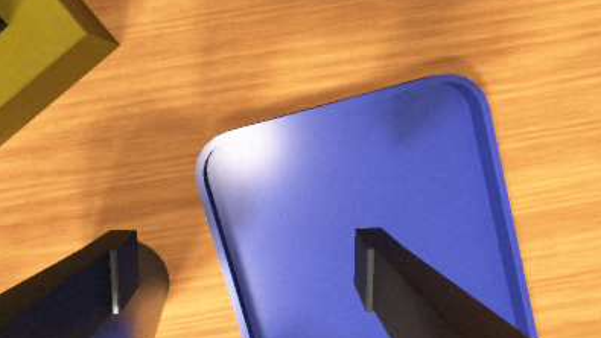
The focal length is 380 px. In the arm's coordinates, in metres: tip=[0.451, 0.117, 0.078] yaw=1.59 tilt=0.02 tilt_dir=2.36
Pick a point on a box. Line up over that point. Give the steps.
Box: pixel (6, 64)
Spot straight below the gripper: (254, 202)
Offset right in the picture ≈ -0.110 m
Offset up in the picture ≈ 0.074 m
Picture right, in the arm's axes = (cos(yaw), sin(yaw)) = (cos(1.59), sin(1.59)) = (-0.019, 1.000)
Picture up, in the arm's axes = (-sin(yaw), cos(yaw)) = (-1.000, -0.019)
Move = offset right × picture right + offset up × picture up = -0.110 × (-0.019, 1.000) + 0.074 × (-1.000, -0.019) = (-0.072, -0.111) m
New position = tip + move = (0.451, 0.117) + (-0.072, -0.111) = (0.379, 0.006) m
Length of the move = √((-0.072)² + (-0.111)²) = 0.132 m
Already lined up (within 0.02 m)? 0.132 ≥ 0.02, so no
